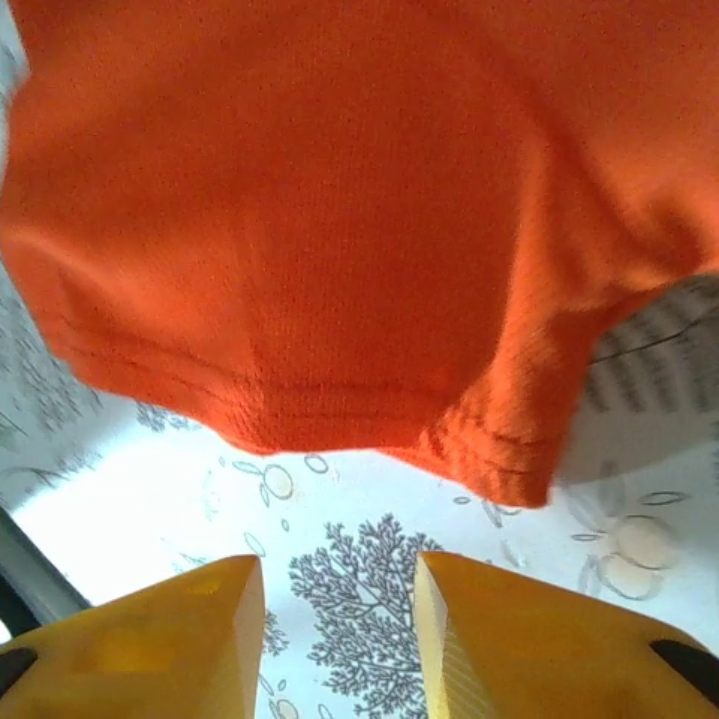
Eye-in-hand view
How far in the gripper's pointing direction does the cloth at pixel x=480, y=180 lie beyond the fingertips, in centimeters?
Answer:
2.8 centimeters
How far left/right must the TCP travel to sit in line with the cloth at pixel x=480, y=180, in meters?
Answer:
0.023 meters right
